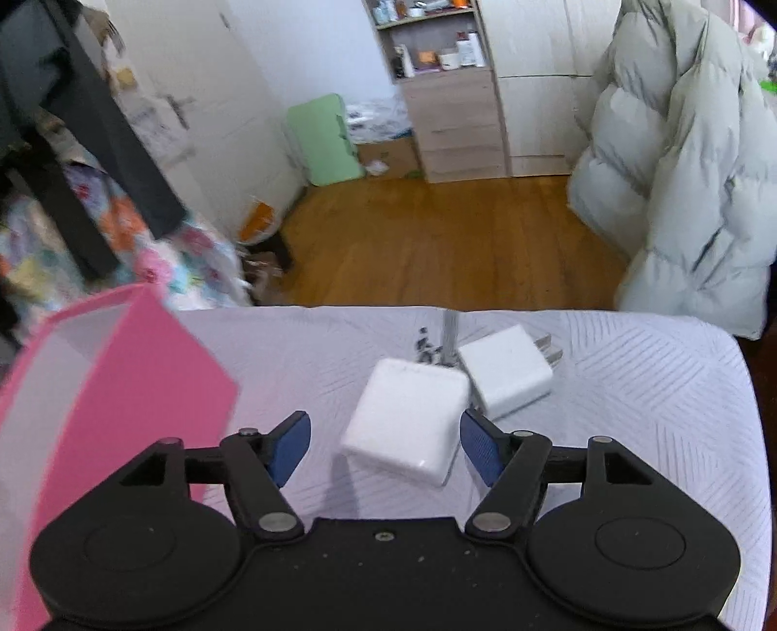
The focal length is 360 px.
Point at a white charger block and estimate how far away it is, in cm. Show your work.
Position in the image: (403, 425)
Edges: (391, 470), (425, 365)
Apparent span = √((425 − 391)² + (470 − 365)²) = 110 px
Real span ≈ 5.5 cm
Distance from the camera = focal length × real span ÷ apparent span = 360 × 5.5 ÷ 110 = 18.0 cm
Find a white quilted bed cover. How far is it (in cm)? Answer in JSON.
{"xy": [667, 386], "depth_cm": 15.7}
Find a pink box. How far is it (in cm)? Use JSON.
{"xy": [111, 375], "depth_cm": 15.5}
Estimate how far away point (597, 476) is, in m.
0.066
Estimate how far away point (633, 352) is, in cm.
17.7
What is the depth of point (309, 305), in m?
1.507
